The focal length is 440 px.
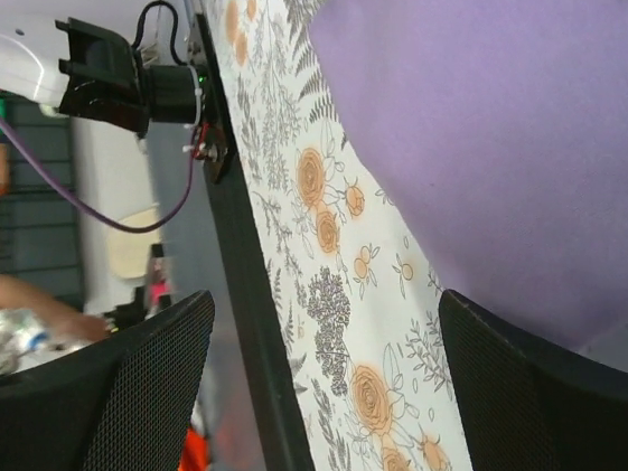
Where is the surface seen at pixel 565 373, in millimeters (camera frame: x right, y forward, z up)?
(46, 77, -25)

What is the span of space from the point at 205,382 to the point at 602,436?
0.654 m

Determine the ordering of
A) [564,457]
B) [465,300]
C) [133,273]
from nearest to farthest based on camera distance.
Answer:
1. [564,457]
2. [465,300]
3. [133,273]

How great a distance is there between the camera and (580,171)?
106 mm

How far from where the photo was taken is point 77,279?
6.905ft

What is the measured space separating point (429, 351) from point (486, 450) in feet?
0.339

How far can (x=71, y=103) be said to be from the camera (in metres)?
0.417

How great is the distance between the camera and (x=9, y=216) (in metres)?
2.128

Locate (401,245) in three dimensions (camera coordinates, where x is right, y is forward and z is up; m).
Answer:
(0.044, 0.218, -0.005)

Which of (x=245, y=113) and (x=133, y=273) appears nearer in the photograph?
(x=245, y=113)

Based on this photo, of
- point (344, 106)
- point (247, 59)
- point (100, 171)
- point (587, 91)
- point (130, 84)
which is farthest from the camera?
point (100, 171)

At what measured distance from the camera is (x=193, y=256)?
0.656 m

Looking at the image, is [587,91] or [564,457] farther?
[587,91]

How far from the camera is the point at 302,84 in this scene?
299mm

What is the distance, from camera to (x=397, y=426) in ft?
0.761

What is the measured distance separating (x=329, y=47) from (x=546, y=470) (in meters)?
0.193

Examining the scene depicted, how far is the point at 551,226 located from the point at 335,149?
0.556ft

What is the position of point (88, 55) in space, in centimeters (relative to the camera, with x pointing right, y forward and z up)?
(-20.9, 41.6, 16.8)

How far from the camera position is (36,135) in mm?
2373

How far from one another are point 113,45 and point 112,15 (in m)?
0.364

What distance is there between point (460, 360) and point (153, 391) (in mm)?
83

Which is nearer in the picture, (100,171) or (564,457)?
(564,457)

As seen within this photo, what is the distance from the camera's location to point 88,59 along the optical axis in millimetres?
415
